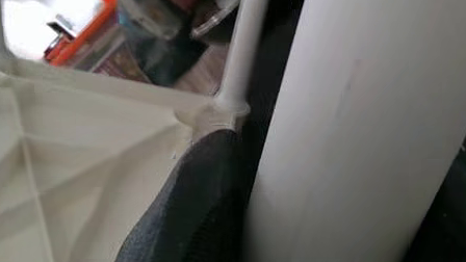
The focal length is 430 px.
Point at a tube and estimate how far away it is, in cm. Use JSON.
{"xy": [390, 98], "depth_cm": 5.9}
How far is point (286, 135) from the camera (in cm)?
6.7
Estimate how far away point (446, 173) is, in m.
0.07
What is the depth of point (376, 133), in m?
0.06
